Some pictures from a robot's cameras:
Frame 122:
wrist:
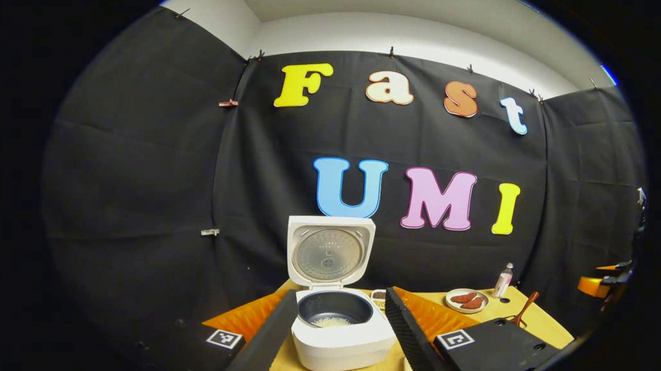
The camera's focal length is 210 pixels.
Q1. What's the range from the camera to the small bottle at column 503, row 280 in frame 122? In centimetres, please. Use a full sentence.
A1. The estimated depth of the small bottle at column 503, row 280 in frame 122 from the camera is 55.4 cm.

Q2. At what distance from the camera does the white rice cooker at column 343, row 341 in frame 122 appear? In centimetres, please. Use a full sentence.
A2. The distance between the camera and the white rice cooker at column 343, row 341 in frame 122 comes out to 27.6 cm.

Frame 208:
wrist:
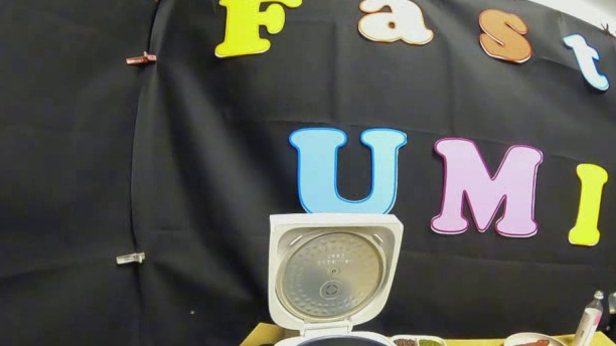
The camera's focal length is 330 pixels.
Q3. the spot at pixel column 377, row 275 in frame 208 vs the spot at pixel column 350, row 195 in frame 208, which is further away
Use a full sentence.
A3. Of the spot at pixel column 377, row 275 in frame 208 and the spot at pixel column 350, row 195 in frame 208, the one sitting further away is the spot at pixel column 350, row 195 in frame 208.

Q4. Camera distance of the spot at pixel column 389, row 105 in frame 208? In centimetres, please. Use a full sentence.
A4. The depth at the spot at pixel column 389, row 105 in frame 208 is 90.2 cm.

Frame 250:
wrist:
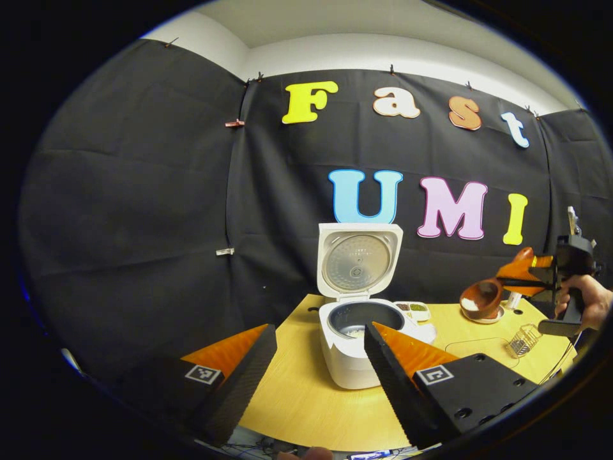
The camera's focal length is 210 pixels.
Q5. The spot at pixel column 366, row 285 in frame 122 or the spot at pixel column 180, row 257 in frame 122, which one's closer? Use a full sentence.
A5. From the camera's viewpoint, the closer of the spot at pixel column 180, row 257 in frame 122 and the spot at pixel column 366, row 285 in frame 122 is the spot at pixel column 180, row 257 in frame 122.

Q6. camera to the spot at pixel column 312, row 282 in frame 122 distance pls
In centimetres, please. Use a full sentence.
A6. As far as I can tell, the spot at pixel column 312, row 282 in frame 122 is 53.9 cm from the camera.

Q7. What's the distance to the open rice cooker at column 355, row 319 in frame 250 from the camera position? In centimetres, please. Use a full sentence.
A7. The photo places the open rice cooker at column 355, row 319 in frame 250 at a depth of 55.9 cm.

